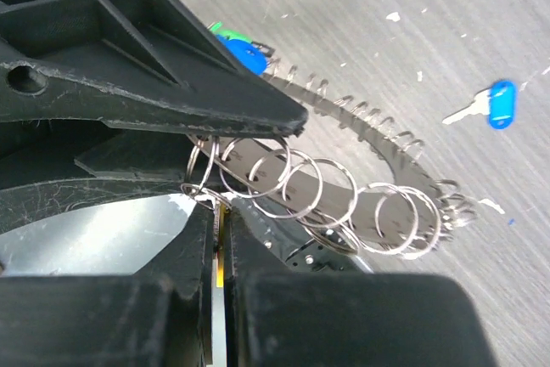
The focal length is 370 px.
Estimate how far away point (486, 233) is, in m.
0.411
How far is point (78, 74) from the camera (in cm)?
9.9
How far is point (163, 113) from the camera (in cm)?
10.7
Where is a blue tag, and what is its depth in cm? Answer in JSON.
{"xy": [503, 91], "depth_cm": 35.5}
